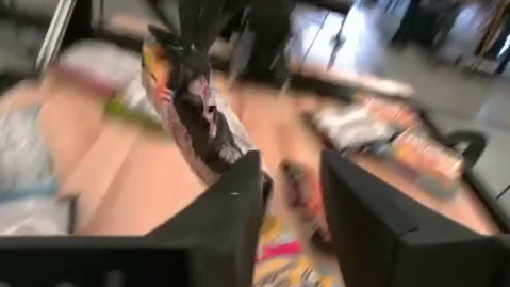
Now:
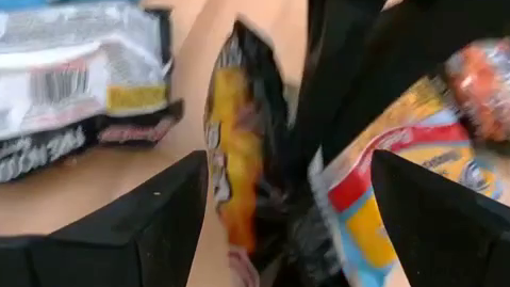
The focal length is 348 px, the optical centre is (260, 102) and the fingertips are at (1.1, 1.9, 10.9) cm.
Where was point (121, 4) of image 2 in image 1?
[37, 200]
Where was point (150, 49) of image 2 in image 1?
[57, 227]
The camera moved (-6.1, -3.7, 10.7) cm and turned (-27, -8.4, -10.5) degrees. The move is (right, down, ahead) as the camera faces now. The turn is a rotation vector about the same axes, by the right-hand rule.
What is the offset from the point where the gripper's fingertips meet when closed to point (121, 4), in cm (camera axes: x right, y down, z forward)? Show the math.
Match in image 1: (37, 200)
Lens distortion: small, but the point shifts too little to triangulate reliably
Estimated depth ≈ 23.2 cm
Right of the camera = (x − centre x) × depth ÷ focal length = (121 − 260) × 23.2 ÷ 348 = -9.3 cm
Down from the camera = (y − centre y) × depth ÷ focal length = (4 − 102) × 23.2 ÷ 348 = -6.5 cm
From the fingertips = (right, down, depth) − fingertips = (-9.3, -6.5, 23.2) − (1.1, 1.9, 10.9) = (-10.4, -8.4, 12.3) cm
Would the fingertips close on that exact spot? no
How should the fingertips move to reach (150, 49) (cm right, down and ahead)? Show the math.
Match in image 1: (57, 227)
Lens distortion: small, but the point shifts too little to triangulate reliably
Estimated depth ≈ 21.8 cm
Right of the camera = (x − centre x) × depth ÷ focal length = (150 − 260) × 21.8 ÷ 348 = -6.9 cm
Down from the camera = (y − centre y) × depth ÷ focal length = (49 − 102) × 21.8 ÷ 348 = -3.3 cm
From the fingertips = (right, down, depth) − fingertips = (-6.9, -3.3, 21.8) − (1.1, 1.9, 10.9) = (-8.0, -5.2, 10.9) cm
Would the fingertips close on that exact spot? no
